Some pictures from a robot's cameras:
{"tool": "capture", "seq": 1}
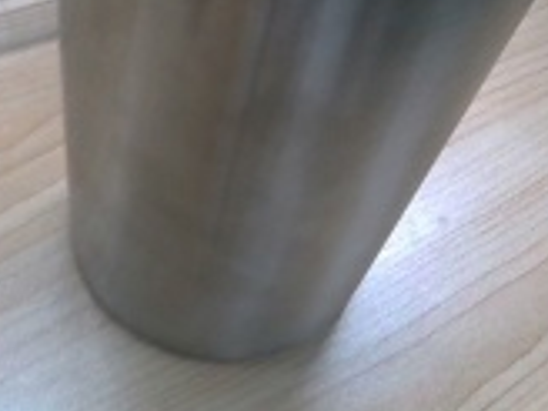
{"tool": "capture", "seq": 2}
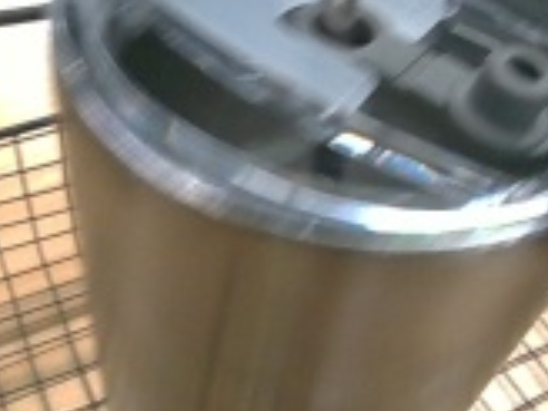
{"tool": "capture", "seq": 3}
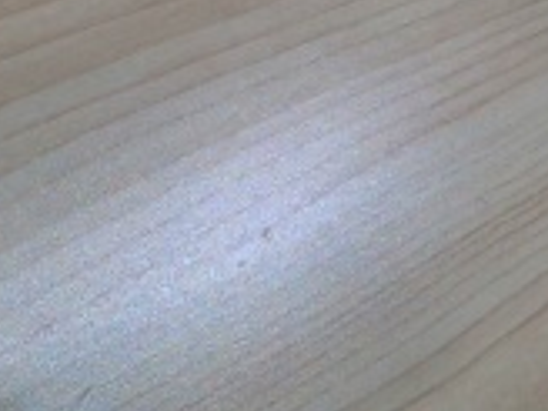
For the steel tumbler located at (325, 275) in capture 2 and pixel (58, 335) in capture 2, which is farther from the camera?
pixel (58, 335) in capture 2

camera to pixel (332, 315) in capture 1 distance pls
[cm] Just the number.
19.9

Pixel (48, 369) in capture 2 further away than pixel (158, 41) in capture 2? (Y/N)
Y

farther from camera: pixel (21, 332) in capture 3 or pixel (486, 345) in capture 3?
pixel (486, 345) in capture 3

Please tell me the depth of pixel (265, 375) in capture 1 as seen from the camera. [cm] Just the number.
19.6

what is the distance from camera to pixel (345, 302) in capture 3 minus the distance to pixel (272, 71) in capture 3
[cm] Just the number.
-2.5

